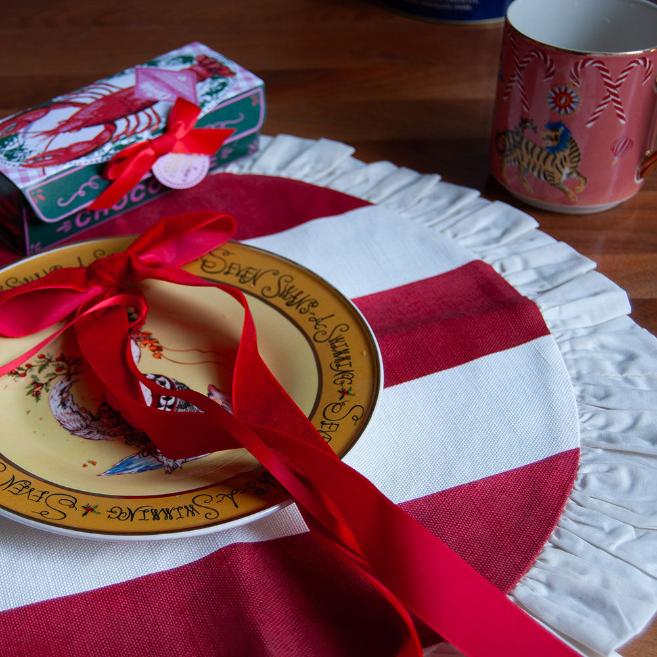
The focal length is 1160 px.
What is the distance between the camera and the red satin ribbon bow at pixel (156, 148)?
55.0 centimetres
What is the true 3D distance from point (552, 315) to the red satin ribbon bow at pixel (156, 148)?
20.1 centimetres
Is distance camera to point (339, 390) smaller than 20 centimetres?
no
